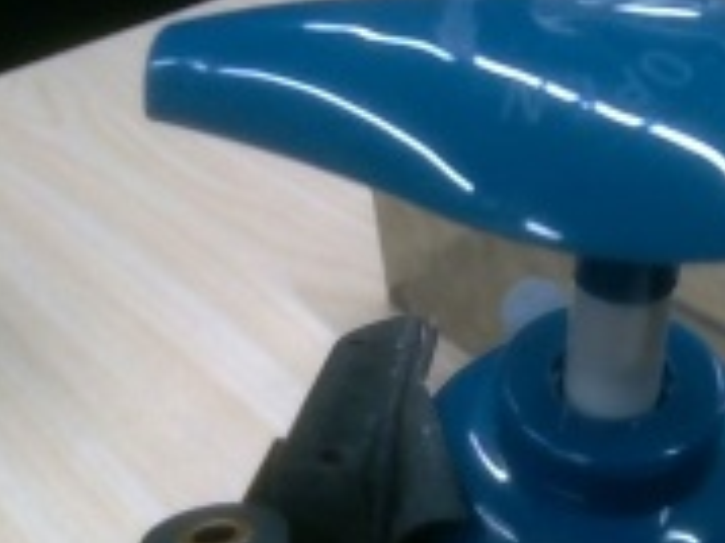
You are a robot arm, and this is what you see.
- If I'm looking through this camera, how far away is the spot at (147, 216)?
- 42.0 centimetres.
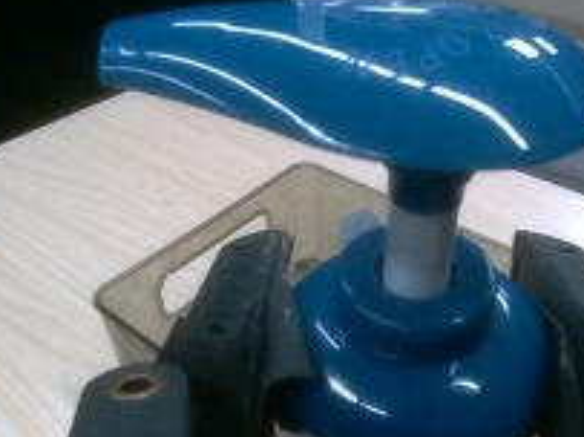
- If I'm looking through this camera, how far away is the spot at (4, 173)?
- 52.8 centimetres.
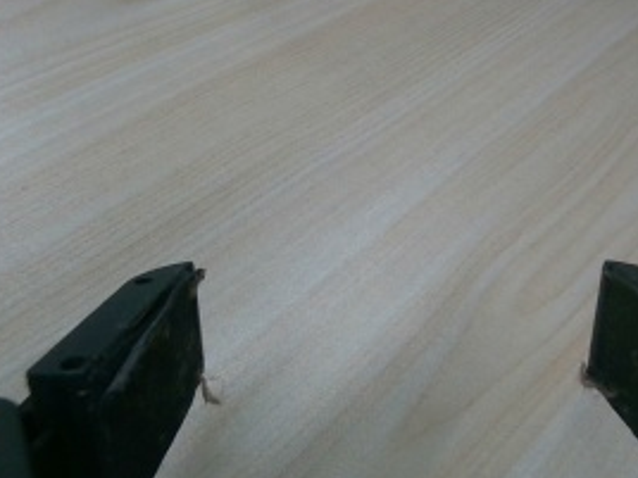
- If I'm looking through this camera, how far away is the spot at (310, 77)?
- 18.6 centimetres.
